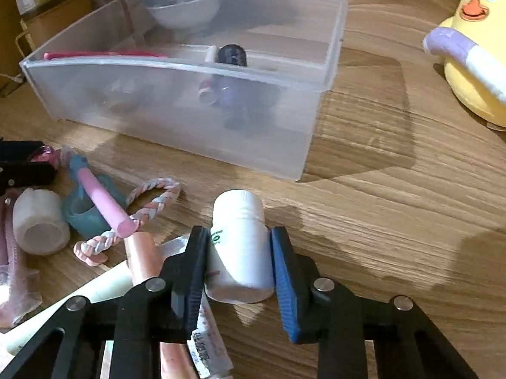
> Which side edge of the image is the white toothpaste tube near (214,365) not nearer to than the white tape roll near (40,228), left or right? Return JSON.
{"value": "left"}
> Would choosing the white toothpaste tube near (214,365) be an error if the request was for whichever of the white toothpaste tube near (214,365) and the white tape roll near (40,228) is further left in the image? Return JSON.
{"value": "yes"}
